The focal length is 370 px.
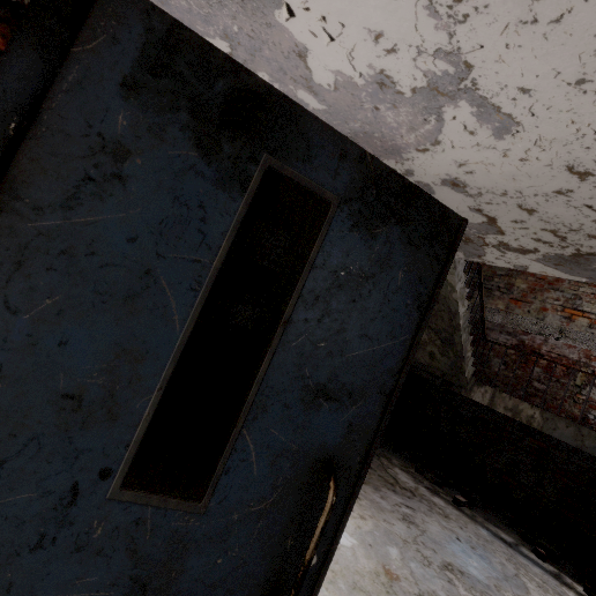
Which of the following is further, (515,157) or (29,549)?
(515,157)

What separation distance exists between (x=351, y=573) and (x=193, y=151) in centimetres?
328

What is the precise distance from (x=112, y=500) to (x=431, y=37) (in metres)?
2.31

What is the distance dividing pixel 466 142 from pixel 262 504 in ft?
8.33

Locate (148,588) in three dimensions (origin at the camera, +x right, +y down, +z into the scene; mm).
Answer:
(-383, 738, 987)

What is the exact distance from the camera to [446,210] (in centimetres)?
119

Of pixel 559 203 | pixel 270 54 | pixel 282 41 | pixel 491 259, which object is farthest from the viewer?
pixel 491 259

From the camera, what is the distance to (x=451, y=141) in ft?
8.45

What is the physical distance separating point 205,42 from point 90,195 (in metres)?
0.46

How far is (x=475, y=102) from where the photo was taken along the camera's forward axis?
211 centimetres

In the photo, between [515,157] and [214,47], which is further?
[515,157]

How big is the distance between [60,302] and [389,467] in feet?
20.2

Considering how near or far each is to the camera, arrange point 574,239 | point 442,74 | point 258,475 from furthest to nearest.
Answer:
point 574,239
point 442,74
point 258,475

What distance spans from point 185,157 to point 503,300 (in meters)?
8.90

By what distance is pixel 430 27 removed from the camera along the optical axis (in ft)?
5.74

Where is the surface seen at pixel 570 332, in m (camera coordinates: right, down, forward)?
(5.34, 0.64, 7.34)

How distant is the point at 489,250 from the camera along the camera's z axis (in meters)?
4.27

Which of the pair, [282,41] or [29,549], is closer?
[29,549]

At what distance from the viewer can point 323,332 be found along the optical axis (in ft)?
3.55

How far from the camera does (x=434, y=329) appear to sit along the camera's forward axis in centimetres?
640

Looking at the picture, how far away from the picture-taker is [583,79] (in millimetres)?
1692

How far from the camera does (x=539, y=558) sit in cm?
495

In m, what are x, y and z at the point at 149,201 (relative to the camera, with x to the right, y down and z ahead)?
(-0.35, -0.23, 0.86)
